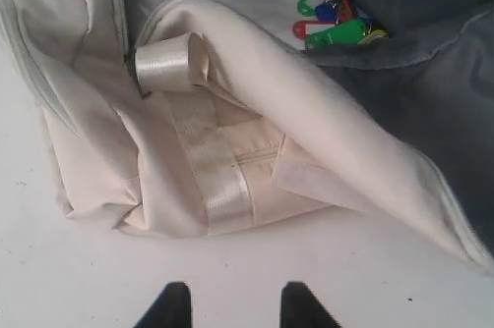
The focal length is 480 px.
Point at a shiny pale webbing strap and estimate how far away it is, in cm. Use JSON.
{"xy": [170, 67], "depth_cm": 34.0}
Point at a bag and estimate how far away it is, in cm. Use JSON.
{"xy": [193, 129], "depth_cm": 38.7}
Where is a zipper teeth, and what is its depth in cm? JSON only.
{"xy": [37, 82], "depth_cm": 31.6}
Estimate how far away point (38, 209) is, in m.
0.427
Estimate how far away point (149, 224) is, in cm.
37.4
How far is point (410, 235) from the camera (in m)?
0.445
